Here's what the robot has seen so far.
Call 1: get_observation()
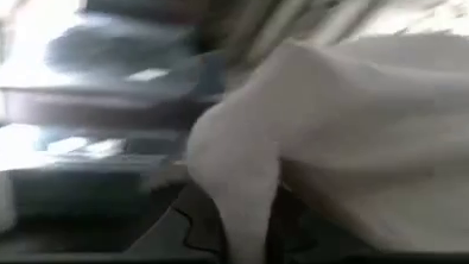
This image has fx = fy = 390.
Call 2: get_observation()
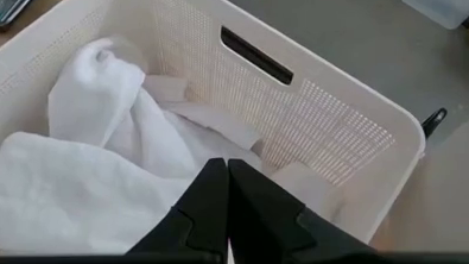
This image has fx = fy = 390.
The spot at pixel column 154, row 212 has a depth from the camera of 26.2 cm.
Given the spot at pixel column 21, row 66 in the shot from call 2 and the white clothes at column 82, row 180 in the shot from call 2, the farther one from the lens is the spot at pixel column 21, row 66 in the shot from call 2.
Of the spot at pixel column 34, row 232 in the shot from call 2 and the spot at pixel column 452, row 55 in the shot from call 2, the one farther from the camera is the spot at pixel column 452, row 55 in the shot from call 2.
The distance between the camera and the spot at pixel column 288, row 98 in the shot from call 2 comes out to 35.8 cm.
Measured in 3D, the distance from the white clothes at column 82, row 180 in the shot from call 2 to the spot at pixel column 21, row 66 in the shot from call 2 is 12.8 cm.
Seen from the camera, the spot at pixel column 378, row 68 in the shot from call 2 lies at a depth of 159.3 cm.
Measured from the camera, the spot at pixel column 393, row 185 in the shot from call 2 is 26.7 cm away.
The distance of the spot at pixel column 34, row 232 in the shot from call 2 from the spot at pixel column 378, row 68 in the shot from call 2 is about 154.8 cm.
